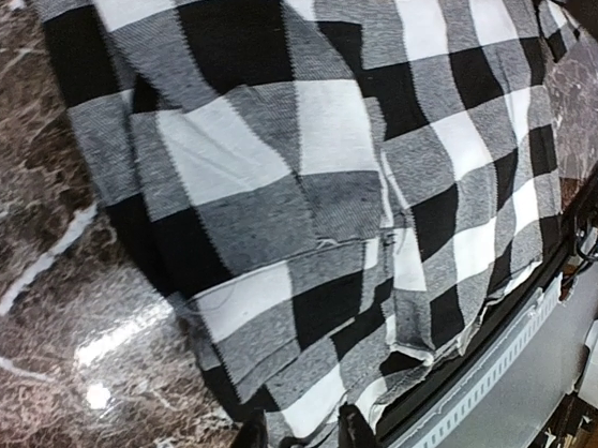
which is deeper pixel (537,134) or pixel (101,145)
pixel (537,134)
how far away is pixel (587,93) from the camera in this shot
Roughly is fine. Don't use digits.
thirty-seven centimetres
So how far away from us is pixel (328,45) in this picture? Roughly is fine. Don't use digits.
fourteen centimetres
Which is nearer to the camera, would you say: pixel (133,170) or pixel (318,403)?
pixel (133,170)
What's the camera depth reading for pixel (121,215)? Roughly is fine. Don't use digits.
twelve centimetres
